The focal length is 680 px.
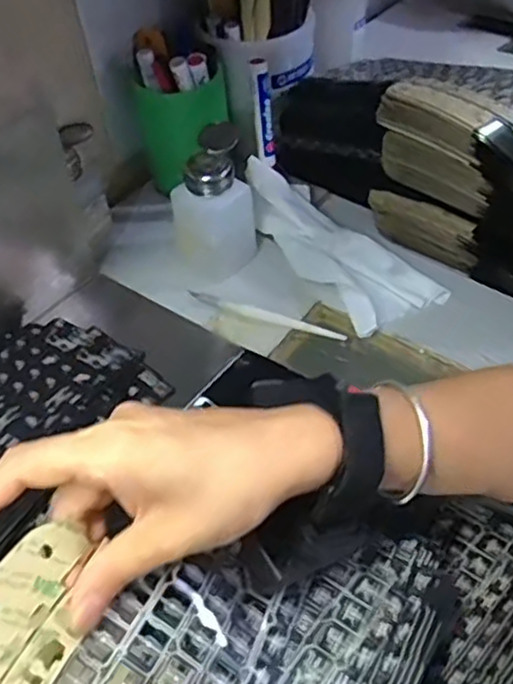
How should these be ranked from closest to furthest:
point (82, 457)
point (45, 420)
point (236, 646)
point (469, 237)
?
point (82, 457) < point (236, 646) < point (45, 420) < point (469, 237)

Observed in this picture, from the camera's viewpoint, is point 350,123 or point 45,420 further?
point 350,123

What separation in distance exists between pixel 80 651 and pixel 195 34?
55.9 centimetres

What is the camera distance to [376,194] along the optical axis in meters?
0.600

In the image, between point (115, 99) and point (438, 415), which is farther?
point (115, 99)

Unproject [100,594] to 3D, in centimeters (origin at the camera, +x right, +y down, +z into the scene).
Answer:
(-6.6, 10.7, 29.3)

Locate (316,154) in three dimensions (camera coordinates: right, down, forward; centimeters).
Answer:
(5.6, -17.5, 62.3)

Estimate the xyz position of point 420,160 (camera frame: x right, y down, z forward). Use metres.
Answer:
(0.132, -0.146, 0.535)

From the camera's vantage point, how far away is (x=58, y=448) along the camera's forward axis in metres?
0.277

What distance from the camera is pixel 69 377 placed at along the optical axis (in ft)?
1.701

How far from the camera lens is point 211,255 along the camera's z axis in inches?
23.60

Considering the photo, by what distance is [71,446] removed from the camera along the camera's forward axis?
0.276 metres

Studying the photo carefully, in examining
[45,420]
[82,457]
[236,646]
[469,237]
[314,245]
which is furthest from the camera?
[314,245]

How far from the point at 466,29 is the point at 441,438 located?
2.524ft

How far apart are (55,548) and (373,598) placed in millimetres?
161

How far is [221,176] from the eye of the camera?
0.555 meters

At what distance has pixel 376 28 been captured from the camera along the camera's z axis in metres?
0.975

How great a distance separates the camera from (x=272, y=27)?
628 mm

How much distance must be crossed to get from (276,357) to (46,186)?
0.232 metres

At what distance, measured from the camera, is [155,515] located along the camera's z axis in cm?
28.2

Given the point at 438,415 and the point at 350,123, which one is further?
the point at 350,123

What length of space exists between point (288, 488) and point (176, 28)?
1.676ft

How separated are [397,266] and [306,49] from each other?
0.262m
